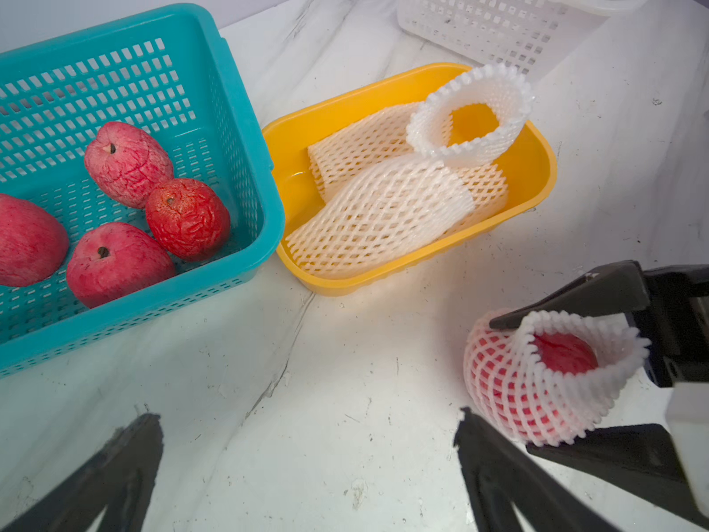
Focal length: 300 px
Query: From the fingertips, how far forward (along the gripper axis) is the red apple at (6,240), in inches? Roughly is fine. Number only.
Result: 6
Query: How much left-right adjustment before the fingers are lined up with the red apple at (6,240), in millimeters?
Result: left: 251
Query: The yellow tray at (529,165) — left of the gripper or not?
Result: No.
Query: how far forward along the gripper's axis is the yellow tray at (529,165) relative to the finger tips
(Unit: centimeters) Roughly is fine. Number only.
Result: 21
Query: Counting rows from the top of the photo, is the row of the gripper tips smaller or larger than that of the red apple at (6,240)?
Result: Larger.
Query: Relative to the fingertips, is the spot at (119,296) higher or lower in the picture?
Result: Higher.
